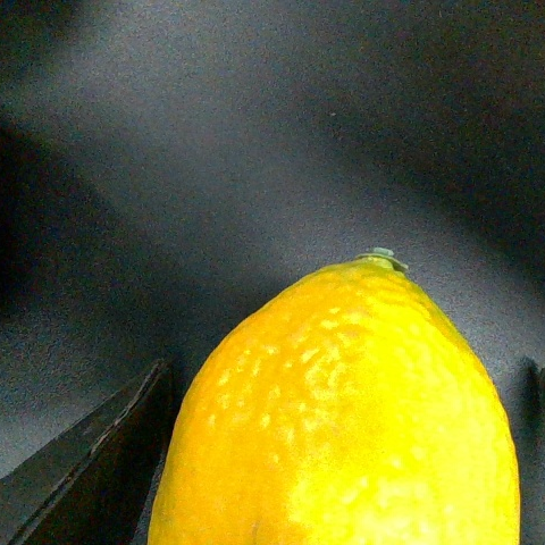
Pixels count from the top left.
Report fingertip-to-lemon at x=343, y=410 range. (Unit: mm) Return JSON.
Answer:
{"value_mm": 39}
